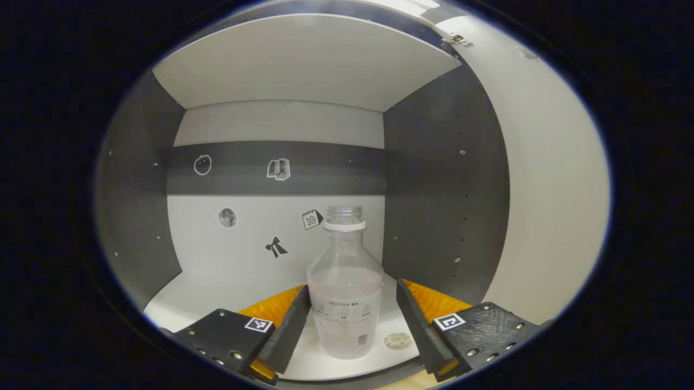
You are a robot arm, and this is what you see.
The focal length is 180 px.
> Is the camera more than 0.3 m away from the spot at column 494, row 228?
no
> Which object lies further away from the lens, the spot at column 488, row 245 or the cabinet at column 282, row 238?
the cabinet at column 282, row 238
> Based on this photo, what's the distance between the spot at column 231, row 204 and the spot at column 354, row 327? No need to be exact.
0.32 m
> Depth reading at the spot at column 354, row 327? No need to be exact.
0.10 m
